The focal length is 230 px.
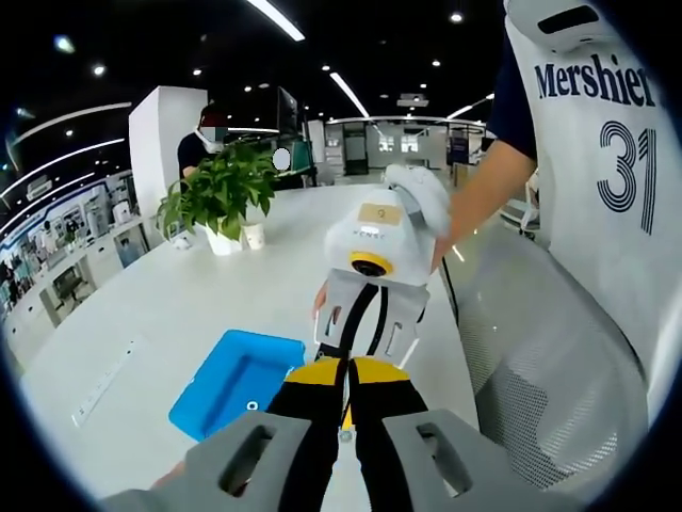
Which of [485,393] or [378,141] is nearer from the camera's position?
[485,393]

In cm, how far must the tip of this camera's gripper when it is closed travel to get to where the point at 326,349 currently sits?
5.9

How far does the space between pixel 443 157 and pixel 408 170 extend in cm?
626.8

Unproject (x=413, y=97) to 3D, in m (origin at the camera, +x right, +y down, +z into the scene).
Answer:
(1.700, -3.869, 4.244)

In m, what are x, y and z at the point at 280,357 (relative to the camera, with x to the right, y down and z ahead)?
(-0.084, 0.134, 0.272)

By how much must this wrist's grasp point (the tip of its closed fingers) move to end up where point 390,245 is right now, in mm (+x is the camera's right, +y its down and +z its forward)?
(23, -65, 11)

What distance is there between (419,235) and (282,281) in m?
0.403

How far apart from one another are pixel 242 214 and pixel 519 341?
0.678 metres

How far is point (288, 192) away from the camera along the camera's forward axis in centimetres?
165.3

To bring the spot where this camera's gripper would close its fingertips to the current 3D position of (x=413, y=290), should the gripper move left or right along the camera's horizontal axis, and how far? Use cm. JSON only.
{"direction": "right", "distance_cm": 5.3}

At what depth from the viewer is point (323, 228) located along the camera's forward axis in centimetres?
79.3

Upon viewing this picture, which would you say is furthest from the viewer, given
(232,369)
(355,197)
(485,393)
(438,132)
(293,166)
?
(438,132)

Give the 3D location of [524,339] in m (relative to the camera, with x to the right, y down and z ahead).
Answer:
(0.240, 0.109, 0.211)

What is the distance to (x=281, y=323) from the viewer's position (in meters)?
0.364

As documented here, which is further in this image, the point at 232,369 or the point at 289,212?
the point at 289,212

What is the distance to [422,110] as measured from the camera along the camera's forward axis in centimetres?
476.6

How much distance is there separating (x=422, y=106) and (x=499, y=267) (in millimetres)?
6116

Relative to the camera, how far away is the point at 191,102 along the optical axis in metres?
2.132

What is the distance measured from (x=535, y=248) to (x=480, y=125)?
6.496 meters

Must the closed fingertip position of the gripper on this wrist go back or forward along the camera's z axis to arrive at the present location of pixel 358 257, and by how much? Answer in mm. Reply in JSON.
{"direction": "forward", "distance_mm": 21}

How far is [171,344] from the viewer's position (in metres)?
0.303

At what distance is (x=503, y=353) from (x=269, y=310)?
1.308ft

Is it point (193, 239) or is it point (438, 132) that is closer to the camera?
point (193, 239)

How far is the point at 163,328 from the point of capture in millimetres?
340

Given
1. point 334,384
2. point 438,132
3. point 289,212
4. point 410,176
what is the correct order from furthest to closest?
1. point 438,132
2. point 289,212
3. point 410,176
4. point 334,384

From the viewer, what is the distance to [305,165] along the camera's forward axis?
1726mm

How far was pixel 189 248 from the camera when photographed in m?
0.756
